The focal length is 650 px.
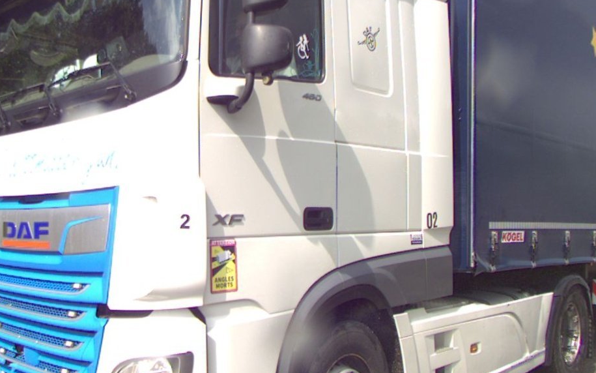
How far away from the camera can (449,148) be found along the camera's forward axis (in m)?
4.73

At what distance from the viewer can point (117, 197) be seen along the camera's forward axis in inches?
132

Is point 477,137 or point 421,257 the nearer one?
point 421,257

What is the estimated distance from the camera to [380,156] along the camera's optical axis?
4.10 metres

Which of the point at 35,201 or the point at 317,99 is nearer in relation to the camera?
the point at 317,99

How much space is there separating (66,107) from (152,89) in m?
0.85

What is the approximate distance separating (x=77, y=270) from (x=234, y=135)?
4.23 feet

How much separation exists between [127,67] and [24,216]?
49.8 inches

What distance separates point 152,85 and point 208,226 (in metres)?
0.79

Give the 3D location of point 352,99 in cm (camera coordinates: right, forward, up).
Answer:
(29, 389, 48)

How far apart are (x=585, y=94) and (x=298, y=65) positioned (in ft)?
15.2

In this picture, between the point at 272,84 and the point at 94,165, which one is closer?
the point at 272,84

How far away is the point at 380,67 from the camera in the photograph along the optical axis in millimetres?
4149

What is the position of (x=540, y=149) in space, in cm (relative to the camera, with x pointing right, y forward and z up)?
(194, 590, 28)

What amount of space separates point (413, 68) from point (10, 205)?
282 cm

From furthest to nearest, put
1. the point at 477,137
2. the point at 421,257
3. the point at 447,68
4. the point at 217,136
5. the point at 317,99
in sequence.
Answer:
the point at 477,137, the point at 447,68, the point at 421,257, the point at 317,99, the point at 217,136

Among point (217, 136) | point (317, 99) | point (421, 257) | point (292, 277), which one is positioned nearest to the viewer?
point (217, 136)

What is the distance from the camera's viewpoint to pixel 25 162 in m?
4.00

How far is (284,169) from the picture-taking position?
3.38 metres

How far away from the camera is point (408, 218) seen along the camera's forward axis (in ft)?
14.2

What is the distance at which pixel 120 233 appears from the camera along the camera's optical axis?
3.31 m

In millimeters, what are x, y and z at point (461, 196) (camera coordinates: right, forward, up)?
(1100, 4831, -76)

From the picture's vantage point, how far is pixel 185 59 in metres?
3.12
